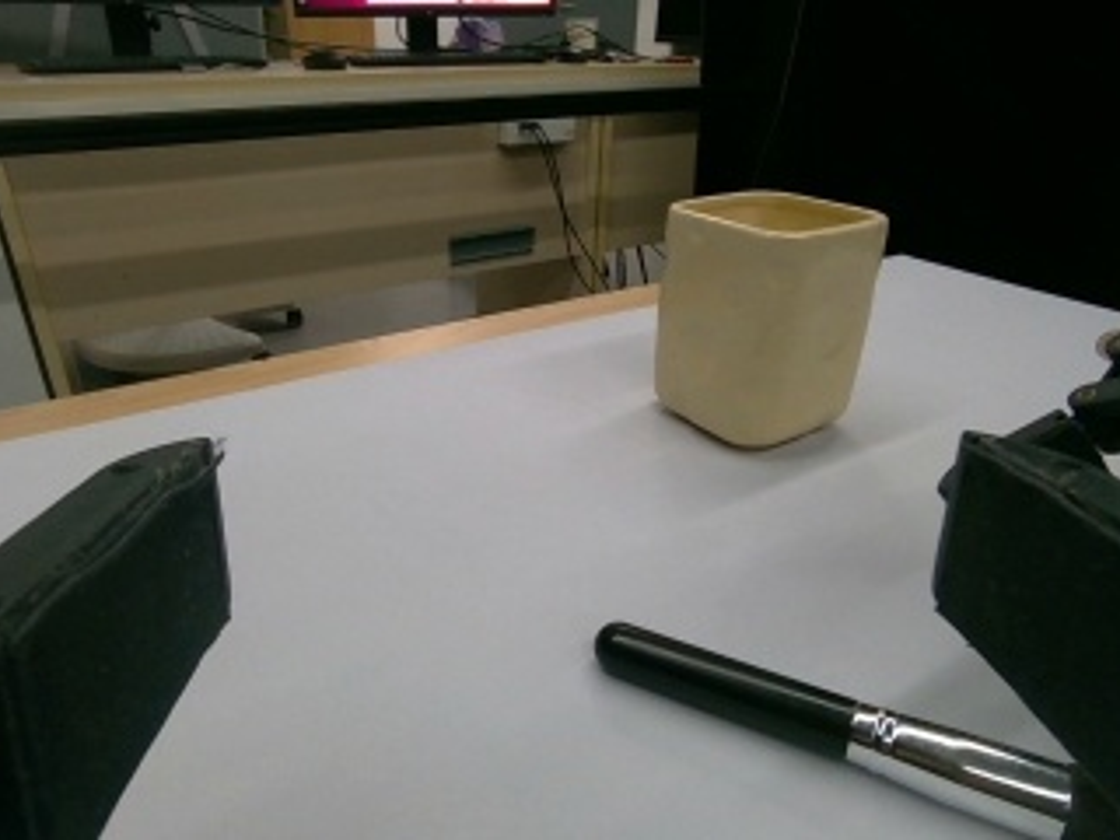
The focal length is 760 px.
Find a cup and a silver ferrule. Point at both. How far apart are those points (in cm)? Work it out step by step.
Cup: at (775, 253), depth ~ 32.8 cm
Silver ferrule: at (981, 764), depth ~ 19.9 cm
Offset in the image plane ~ 16.3 cm
Depth offset = 32.8 - 19.9 = 12.9 cm
Distance = sqrt(offset in the image plane**2 + depth offset**2) = sqrt(16.3**2 + 12.9**2) = 20.8 cm
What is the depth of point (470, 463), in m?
0.37
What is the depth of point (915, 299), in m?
0.59
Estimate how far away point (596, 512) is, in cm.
33.5
